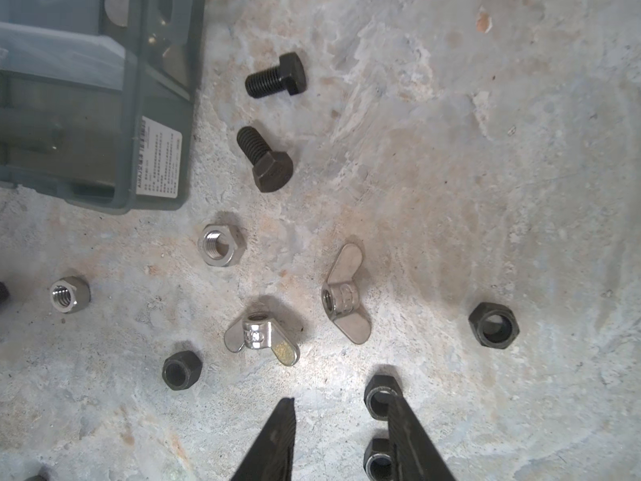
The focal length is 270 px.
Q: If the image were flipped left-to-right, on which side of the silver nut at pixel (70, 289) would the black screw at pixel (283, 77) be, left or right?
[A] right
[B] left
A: B
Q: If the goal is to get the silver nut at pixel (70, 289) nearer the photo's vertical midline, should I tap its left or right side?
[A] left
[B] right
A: A
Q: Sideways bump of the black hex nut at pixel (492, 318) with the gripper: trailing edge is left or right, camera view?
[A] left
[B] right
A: A
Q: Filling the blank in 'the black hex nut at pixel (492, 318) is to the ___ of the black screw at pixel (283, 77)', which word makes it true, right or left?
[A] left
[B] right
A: B
